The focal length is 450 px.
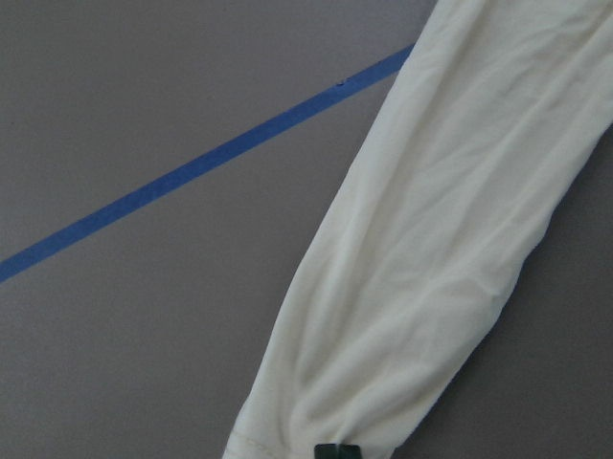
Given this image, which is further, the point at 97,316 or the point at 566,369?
the point at 97,316

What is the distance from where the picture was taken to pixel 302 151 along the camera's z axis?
0.217 meters

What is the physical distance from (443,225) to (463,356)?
0.182 feet

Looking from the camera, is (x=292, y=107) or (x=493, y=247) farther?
(x=292, y=107)

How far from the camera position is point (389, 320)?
18.2 centimetres

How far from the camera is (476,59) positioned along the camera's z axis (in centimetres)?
21.9

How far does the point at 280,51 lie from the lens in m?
0.239

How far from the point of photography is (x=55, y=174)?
0.228 metres

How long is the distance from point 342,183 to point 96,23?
18.0 cm

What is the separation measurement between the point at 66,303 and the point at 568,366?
21.6 centimetres

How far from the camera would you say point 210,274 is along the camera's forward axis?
0.663 ft

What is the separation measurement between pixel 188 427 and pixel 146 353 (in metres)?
0.037

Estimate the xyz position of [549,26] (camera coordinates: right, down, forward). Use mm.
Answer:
(122, -104, 223)

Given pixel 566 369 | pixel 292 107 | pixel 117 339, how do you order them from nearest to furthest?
pixel 566 369
pixel 117 339
pixel 292 107

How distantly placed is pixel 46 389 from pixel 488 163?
21.9 centimetres

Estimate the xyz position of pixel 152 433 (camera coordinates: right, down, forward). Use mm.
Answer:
(-63, 83, 182)

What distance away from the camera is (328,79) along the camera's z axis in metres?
0.229

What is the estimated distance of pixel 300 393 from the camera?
177 mm

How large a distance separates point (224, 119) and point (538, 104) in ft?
0.500

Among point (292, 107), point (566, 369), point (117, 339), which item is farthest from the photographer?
point (292, 107)

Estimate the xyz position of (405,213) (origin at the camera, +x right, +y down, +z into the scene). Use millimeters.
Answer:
(44, -8, 197)

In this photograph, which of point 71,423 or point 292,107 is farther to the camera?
point 292,107

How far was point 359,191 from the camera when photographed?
20.0 cm
